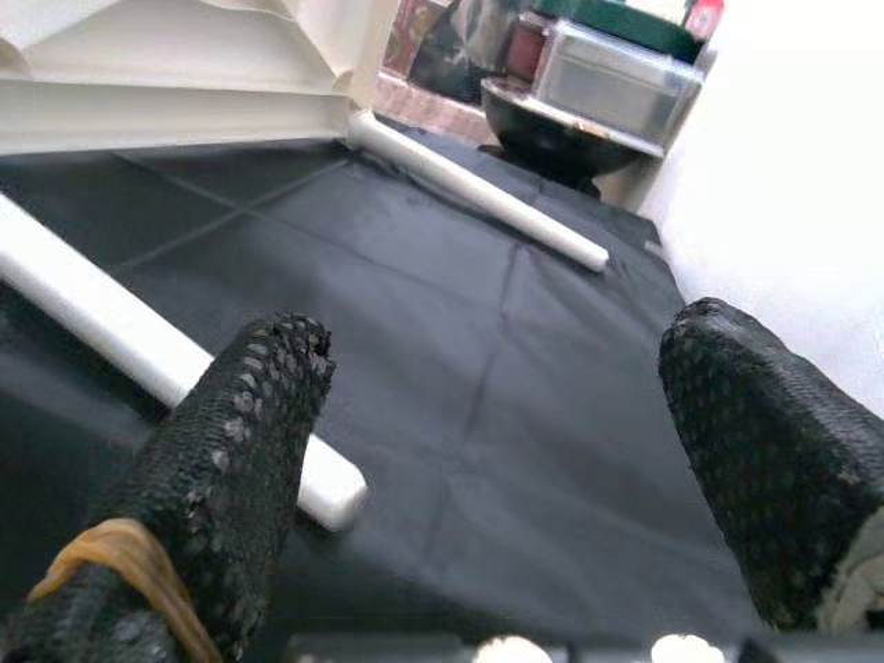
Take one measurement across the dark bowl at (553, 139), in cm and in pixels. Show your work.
Actual size ~ 30.5 cm
Edge pixels: (483, 104), (615, 170)
Size in pixels = sqrt((615 - 483)**2 + (170 - 104)**2) = 148 px
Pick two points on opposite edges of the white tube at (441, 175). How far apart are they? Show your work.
Actual size ~ 36.6 cm
Edge pixels: (351, 122), (603, 270)
Size in pixels = sqrt((603 - 351)**2 + (270 - 122)**2) = 292 px
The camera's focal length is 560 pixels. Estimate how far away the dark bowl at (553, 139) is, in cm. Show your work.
Distance = focal length * actual size / size in pixels = 560 * 30.5 / 148 = 115.4 cm
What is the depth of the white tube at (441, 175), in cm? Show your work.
Distance = focal length * actual size / size in pixels = 560 * 36.6 / 292 = 70.2 cm
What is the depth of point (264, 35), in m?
0.52
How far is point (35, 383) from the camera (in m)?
0.27
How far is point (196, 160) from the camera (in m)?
0.56
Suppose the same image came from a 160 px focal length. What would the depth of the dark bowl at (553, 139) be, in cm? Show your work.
Distance = focal length * actual size / size in pixels = 160 * 30.5 / 148 = 33.0 cm
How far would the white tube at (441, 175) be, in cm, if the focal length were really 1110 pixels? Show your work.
Distance = focal length * actual size / size in pixels = 1110 * 36.6 / 292 = 139.1 cm
